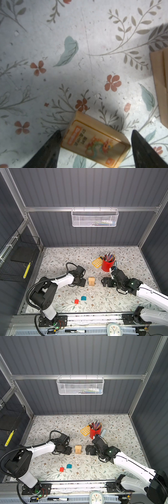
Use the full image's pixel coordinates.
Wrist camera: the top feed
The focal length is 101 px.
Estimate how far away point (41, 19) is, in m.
0.082
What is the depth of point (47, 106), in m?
0.093
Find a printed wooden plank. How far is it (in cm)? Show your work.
Pixel: (96, 145)
Edge pixels: (67, 127), (125, 156)
Size in the image = √((125 − 67)² + (156 − 127)²) = 65 px
Physical size ≈ 5.8 cm
Distance from the camera = focal length × physical size ÷ size in the image = 101 × 5.8 ÷ 65 = 9.0 cm
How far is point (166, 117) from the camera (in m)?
0.099
